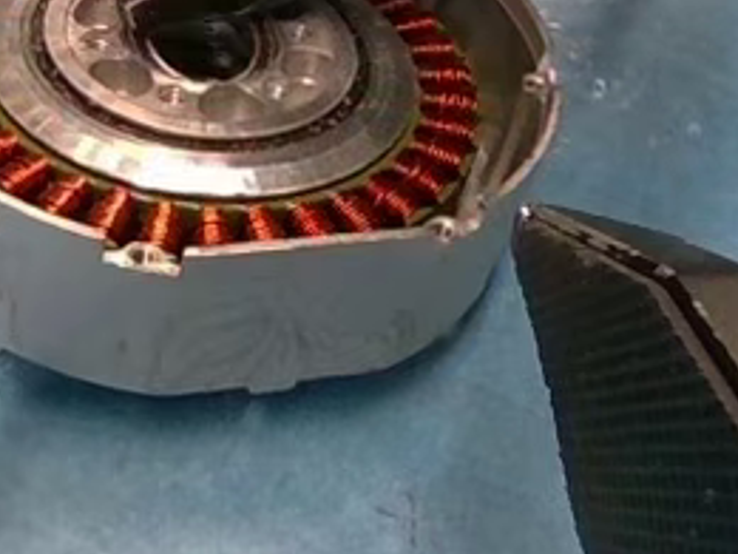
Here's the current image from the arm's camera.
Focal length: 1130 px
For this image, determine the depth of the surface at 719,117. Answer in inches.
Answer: 9
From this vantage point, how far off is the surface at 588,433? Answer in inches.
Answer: 4
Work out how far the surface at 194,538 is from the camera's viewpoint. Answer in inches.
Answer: 5
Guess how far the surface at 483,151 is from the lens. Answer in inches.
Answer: 6
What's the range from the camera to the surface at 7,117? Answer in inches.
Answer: 5
